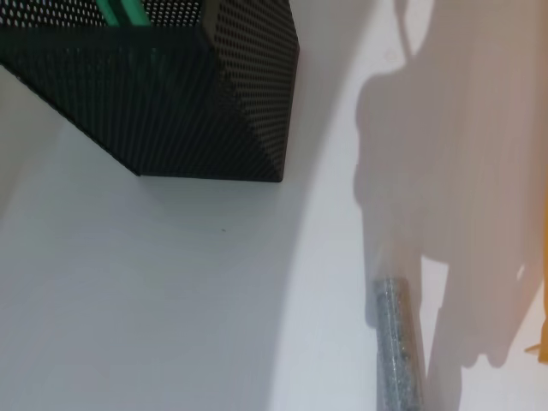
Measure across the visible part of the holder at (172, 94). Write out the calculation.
Physical size ~ 10.7 cm
Edge pixels: (32, 91), (293, 91)
Apparent size = 293 - 32 = 261 px
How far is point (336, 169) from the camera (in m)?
0.224
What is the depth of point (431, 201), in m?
0.212
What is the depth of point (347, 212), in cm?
21.7
